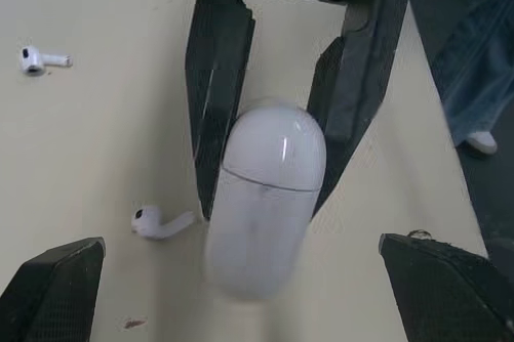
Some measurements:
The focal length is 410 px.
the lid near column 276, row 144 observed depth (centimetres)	7.8
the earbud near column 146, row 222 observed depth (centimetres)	20.0
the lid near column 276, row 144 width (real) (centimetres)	2.0
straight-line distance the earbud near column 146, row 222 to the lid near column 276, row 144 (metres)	0.132
